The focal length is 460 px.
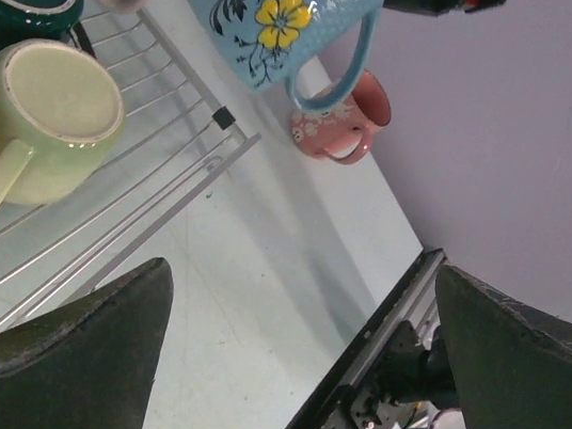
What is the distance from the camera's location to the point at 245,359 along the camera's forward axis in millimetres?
474

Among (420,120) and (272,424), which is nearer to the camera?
(272,424)

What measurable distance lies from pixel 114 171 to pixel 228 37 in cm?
27.1

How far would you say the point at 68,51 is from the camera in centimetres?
30.5

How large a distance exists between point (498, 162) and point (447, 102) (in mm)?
127

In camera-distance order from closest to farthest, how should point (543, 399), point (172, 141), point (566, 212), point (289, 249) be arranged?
point (543, 399) < point (172, 141) < point (289, 249) < point (566, 212)

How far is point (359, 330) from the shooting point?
0.61 m

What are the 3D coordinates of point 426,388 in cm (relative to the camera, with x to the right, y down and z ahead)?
(16.9, 21.0, 54.0)

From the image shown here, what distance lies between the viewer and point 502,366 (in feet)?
0.31

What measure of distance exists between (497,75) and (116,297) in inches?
27.81

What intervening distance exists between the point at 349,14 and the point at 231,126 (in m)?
0.28

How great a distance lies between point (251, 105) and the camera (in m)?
0.62

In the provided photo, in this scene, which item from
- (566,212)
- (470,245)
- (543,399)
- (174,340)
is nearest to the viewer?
(543,399)

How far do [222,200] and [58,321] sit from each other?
43.4cm

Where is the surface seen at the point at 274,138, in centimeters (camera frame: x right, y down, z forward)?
(-1.4, -10.4, 62.7)

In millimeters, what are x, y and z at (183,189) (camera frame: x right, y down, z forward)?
(-109, -27, 495)

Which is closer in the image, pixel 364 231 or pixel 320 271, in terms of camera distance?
pixel 320 271

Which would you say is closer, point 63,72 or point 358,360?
point 63,72

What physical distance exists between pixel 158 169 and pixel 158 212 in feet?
0.16

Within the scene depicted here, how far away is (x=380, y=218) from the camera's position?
74.2 centimetres

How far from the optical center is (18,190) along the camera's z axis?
0.30m

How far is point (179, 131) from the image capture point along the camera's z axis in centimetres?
51.9

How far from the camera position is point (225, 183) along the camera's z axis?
1.770ft
